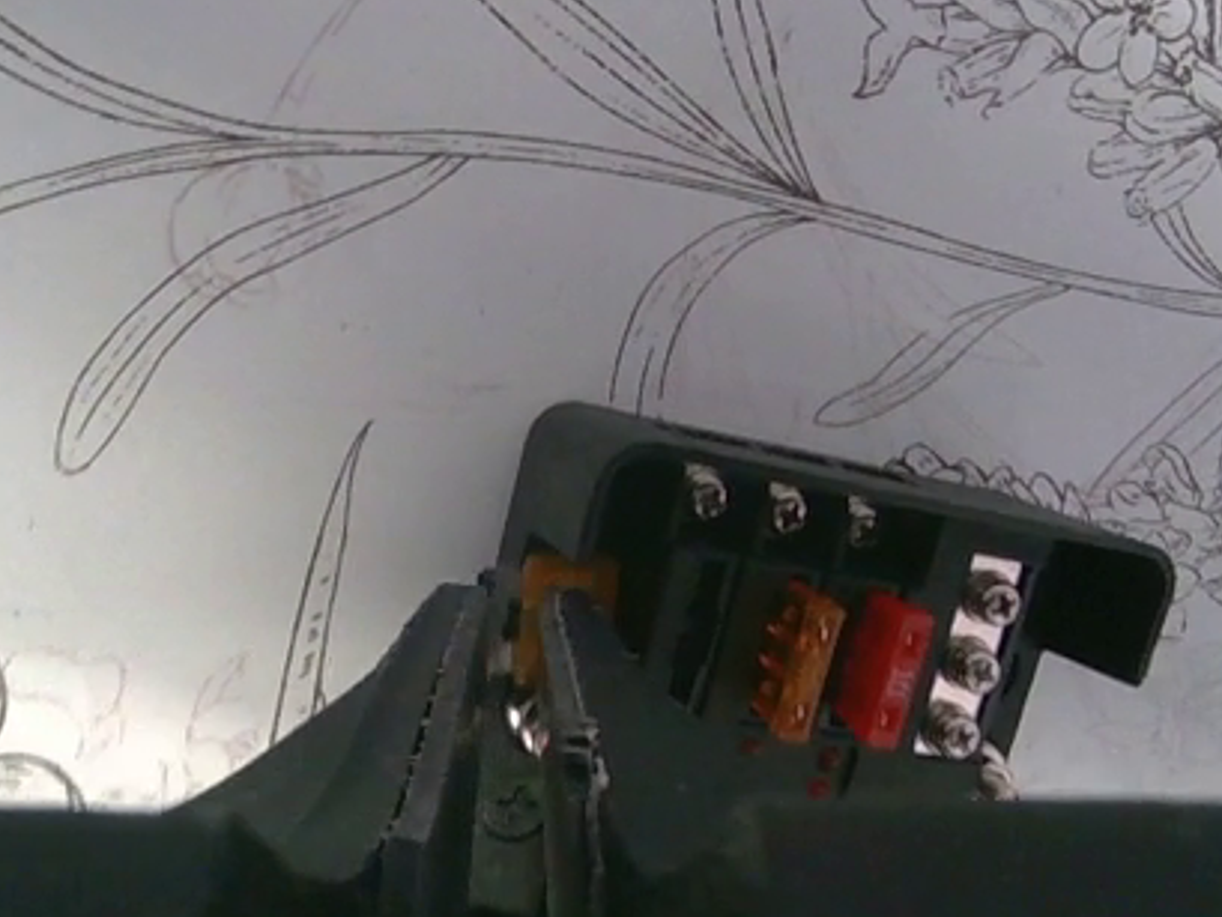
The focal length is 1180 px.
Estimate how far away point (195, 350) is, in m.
0.154
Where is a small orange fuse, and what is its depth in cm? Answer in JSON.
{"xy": [802, 637], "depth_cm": 15.1}
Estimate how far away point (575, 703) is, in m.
0.101
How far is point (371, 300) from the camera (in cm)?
15.8
